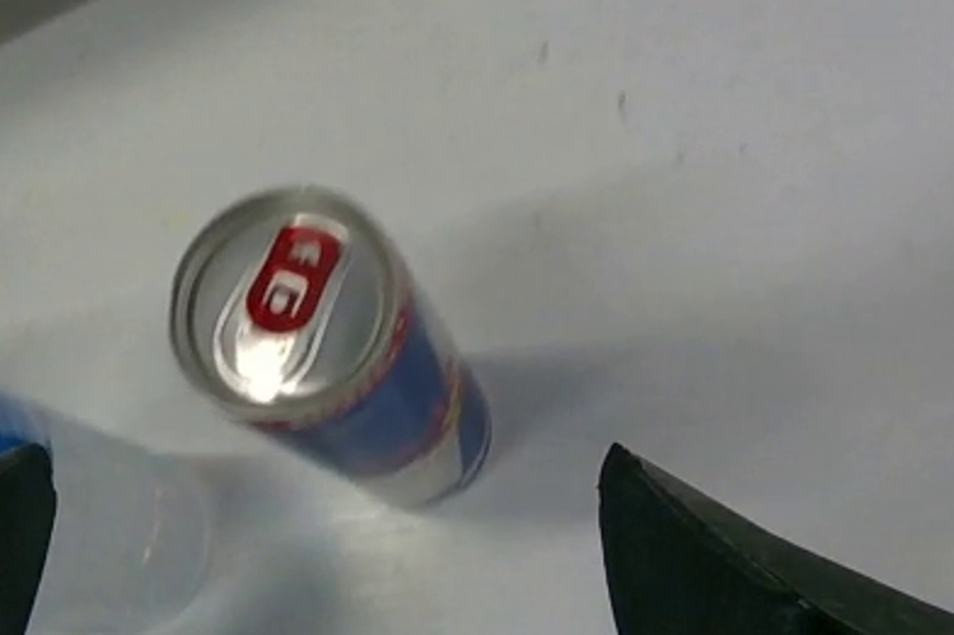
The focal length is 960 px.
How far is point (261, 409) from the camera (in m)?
0.197
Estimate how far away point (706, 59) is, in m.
0.331
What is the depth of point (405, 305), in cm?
19.7
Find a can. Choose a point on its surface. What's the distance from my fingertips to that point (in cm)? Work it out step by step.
Where the fingertips would meet: at (321, 476), depth ≈ 14.9 cm
Can: at (305, 327), depth ≈ 19.8 cm
Ahead = object depth - fingertip depth = 19.8 - 14.9 = 4.9 cm
Right of the fingertips ≈ -0.5 cm
Down from the fingertips ≈ -2.5 cm
Total distance = √(ahead² + right² + down²) = √(4.9² + (-0.5)² + (-2.5)²) = 5.5 cm
